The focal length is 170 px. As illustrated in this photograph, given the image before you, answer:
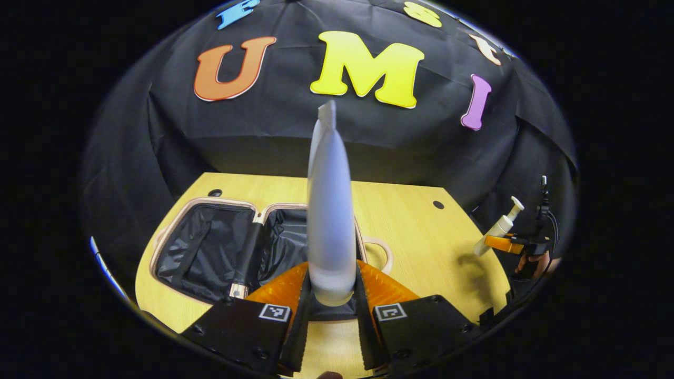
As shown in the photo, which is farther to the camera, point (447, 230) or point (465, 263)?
point (447, 230)

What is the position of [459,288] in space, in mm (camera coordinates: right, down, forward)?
(317, 284, 269)

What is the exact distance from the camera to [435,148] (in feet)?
1.747

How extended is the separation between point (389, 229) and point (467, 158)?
1.754 feet

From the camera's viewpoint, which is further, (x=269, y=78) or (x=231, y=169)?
(x=231, y=169)

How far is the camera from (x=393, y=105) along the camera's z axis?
429 millimetres

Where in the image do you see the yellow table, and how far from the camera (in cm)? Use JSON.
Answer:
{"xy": [421, 231], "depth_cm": 43.8}

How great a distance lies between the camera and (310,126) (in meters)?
0.456

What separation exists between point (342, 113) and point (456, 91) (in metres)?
0.453

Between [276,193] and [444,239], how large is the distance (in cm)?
55.1

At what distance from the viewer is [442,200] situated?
590 mm

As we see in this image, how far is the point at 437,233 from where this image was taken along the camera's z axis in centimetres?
43.4

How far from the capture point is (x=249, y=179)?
530mm

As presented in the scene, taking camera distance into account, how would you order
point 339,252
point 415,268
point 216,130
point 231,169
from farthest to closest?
point 231,169 > point 216,130 > point 415,268 > point 339,252

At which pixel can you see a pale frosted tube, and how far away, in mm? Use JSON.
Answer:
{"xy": [330, 211], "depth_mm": 100}

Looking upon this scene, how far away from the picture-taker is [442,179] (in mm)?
631

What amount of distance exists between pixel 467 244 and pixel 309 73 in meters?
0.770

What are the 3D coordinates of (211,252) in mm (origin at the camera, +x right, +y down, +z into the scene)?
(-236, 133, 231)

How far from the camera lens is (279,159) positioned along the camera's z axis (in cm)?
52.1

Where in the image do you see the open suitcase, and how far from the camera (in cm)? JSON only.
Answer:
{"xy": [210, 247], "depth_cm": 24.0}
